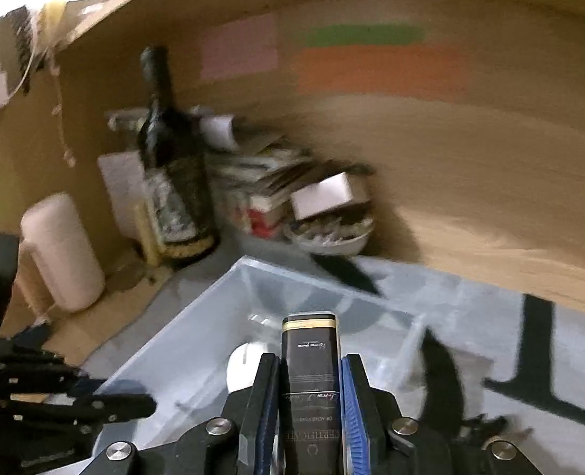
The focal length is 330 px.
Need depth of pixel (131, 248) from the camera.
The depth is 0.509 m.
the depth at pixel (443, 131)?
0.334 m, roughly.
What's the distance from my viewpoint to pixel (582, 329)?
I'd say 0.235 m.
which of pixel (117, 204) and pixel (155, 148) does the camera see from farther away
Pixel (117, 204) is further.
